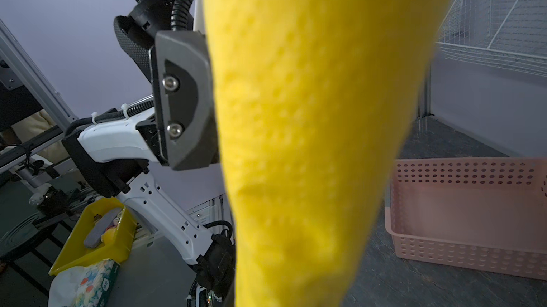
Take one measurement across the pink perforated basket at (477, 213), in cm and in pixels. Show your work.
Real size ≈ 22.8 cm
Opposite edges: (490, 271), (507, 158)
Size in the image = √((507 - 490)² + (271 - 158)²) = 114 px
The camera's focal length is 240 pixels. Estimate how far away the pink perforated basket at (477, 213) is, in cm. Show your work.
Distance = focal length · real size / size in the image = 240 · 22.8 / 114 = 48.0 cm
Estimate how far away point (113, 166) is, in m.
0.381
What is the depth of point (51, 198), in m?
1.095
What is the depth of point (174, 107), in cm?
11.1
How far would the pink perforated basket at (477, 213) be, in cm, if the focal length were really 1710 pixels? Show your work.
Distance = focal length · real size / size in the image = 1710 · 22.8 / 114 = 342.0 cm
